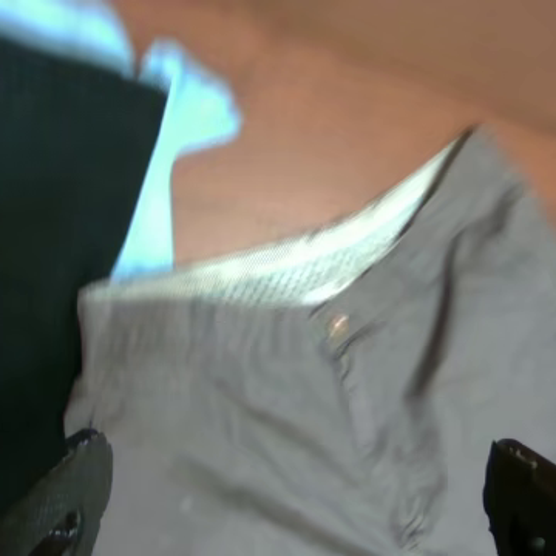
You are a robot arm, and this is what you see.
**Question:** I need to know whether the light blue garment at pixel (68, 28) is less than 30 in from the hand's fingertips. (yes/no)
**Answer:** yes

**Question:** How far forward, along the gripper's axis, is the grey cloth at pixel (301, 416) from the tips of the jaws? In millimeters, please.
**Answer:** 249 mm

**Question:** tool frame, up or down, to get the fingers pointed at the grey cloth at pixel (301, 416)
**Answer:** down

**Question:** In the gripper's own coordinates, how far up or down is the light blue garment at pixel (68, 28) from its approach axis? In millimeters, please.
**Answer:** 77 mm up

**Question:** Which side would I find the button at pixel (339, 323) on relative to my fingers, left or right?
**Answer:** right

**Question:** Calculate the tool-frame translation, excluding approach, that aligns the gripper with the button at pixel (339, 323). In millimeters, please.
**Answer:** 32 mm right / 150 mm down

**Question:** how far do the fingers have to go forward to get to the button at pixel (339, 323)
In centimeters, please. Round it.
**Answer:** 30 cm

